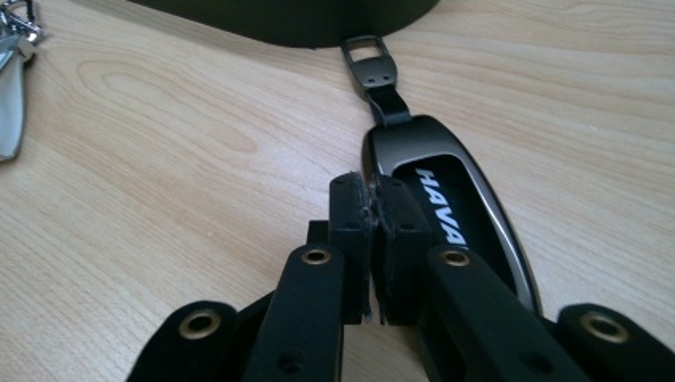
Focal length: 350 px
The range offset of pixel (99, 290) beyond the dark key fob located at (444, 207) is 0.025 m.
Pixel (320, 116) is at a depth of 0.155 m.
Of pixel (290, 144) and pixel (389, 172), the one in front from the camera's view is pixel (389, 172).
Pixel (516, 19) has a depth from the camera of 0.179 m.
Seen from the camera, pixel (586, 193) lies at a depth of 0.127 m.
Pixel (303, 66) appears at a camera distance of 0.173 m.
